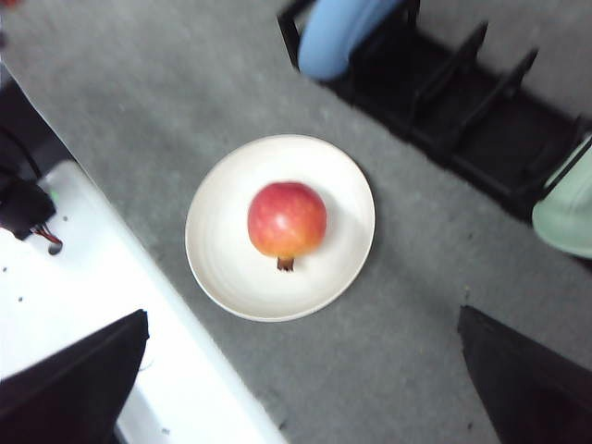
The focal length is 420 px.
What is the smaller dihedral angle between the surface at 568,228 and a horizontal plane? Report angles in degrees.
44
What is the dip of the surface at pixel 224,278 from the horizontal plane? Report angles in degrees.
24
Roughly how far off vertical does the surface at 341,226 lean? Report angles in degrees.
79
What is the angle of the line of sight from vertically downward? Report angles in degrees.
24
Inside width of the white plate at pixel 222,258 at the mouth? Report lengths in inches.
7.6
